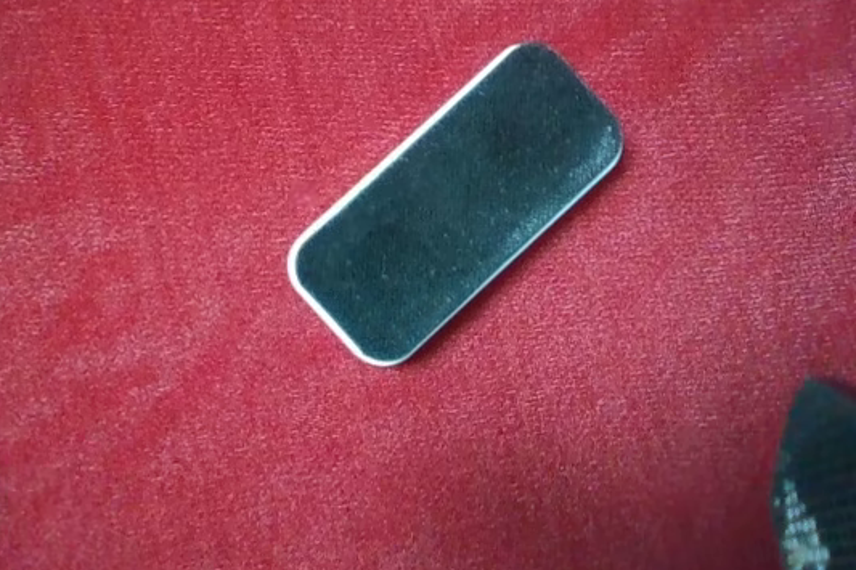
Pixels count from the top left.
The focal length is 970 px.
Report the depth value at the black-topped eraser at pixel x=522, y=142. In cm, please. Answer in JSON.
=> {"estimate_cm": 34.6}
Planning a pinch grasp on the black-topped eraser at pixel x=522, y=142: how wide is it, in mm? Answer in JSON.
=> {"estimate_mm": 56}
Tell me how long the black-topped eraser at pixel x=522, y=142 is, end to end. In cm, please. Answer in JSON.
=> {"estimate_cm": 12.4}
